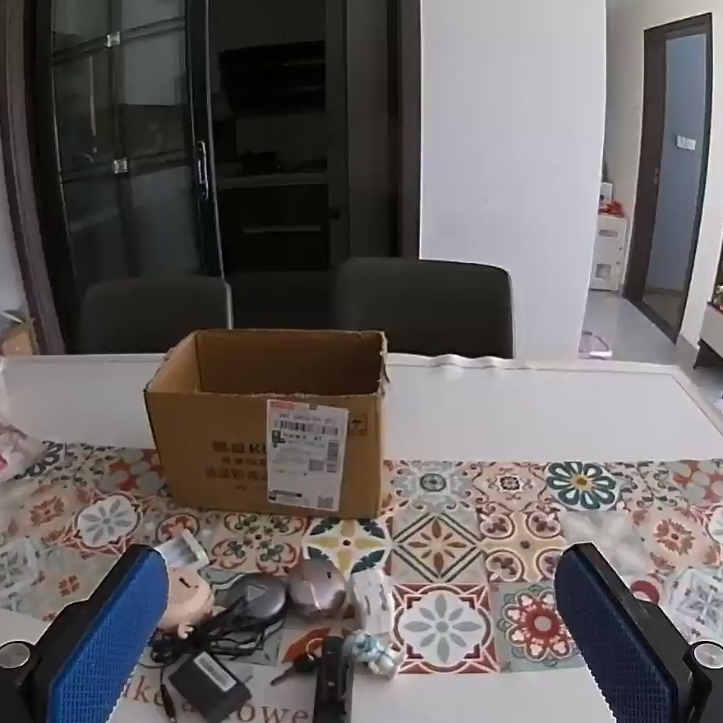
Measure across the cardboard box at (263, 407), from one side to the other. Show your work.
Physical size: about 20.8 cm
Opposite edges: (261, 512), (266, 331)
Size in the image = sqrt((266 - 261)^2 + (512 - 331)^2) = 181 px
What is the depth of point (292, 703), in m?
0.348
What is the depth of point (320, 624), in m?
0.415
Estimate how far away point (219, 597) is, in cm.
44.0
